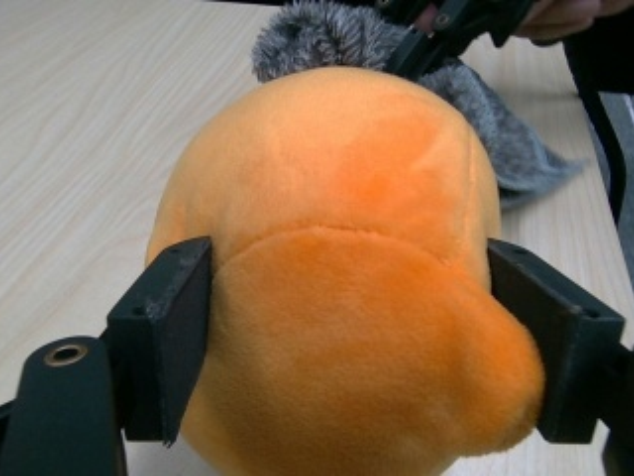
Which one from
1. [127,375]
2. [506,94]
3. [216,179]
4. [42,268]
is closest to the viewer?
[127,375]

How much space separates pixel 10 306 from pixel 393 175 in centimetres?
20.4

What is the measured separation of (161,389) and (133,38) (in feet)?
1.38

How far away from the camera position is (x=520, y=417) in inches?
2.78

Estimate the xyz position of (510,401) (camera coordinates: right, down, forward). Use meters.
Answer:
(0.031, 0.026, 0.069)

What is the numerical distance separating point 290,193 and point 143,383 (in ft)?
0.14

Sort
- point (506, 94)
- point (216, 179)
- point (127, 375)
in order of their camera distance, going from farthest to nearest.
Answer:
point (506, 94), point (216, 179), point (127, 375)

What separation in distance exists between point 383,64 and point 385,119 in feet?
0.34

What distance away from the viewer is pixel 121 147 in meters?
0.28

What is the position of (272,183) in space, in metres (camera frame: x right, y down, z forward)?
(-0.009, -0.011, 0.084)

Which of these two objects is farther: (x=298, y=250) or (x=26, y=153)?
(x=26, y=153)

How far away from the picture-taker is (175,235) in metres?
0.10

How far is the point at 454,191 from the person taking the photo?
0.09 meters

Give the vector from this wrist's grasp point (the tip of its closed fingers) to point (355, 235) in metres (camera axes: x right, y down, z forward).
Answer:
(0.001, -0.008, -0.037)

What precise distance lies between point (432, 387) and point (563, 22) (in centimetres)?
24.6

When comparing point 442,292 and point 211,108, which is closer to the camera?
point 442,292

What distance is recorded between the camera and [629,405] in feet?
0.21

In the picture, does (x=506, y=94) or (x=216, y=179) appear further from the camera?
(x=506, y=94)

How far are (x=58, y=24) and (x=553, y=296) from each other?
511mm

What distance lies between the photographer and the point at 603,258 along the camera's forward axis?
0.711 feet

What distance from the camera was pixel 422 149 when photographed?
87 mm

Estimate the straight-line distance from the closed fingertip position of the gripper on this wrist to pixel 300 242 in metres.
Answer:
0.04

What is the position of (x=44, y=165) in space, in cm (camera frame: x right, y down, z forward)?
(-17.6, -4.7, 27.1)

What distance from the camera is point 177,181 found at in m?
0.11

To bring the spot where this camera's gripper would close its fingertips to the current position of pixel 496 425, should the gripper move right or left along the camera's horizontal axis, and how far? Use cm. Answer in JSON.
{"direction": "right", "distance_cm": 2.3}

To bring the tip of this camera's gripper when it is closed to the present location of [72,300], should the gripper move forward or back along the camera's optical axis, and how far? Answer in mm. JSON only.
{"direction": "forward", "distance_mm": 88}

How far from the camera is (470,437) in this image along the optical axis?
72mm
